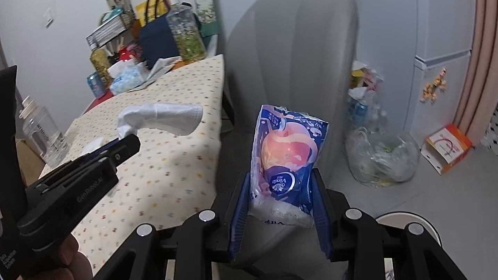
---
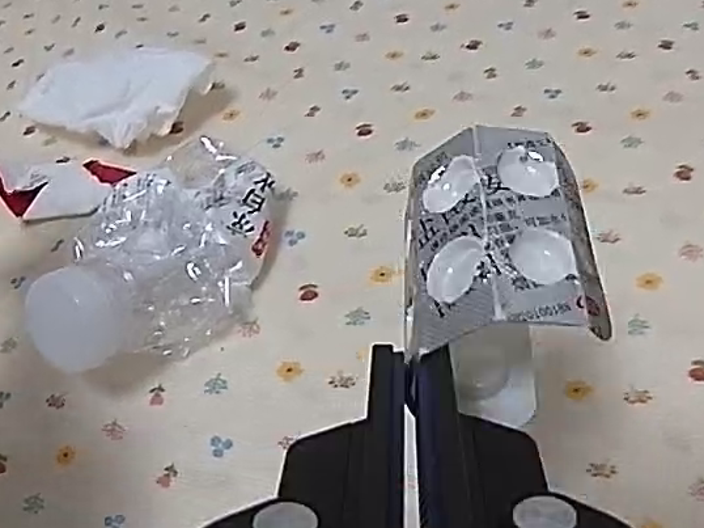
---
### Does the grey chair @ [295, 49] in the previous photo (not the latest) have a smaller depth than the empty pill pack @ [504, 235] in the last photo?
No.

